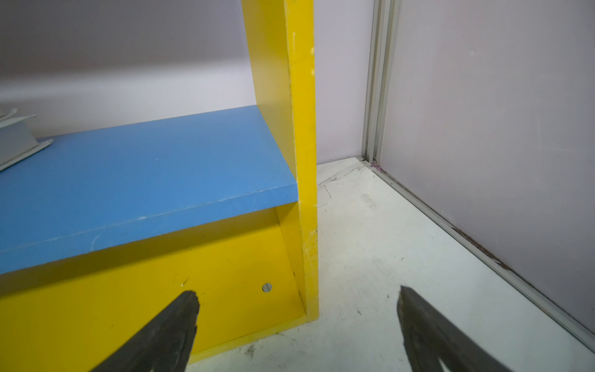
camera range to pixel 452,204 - 33.4 centimeters
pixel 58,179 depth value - 14.9 centimeters
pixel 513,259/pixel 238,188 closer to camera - Pixel 238,188
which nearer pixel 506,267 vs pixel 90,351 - Pixel 90,351
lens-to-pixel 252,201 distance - 12.4 centimeters
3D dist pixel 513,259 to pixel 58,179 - 47.2 centimeters
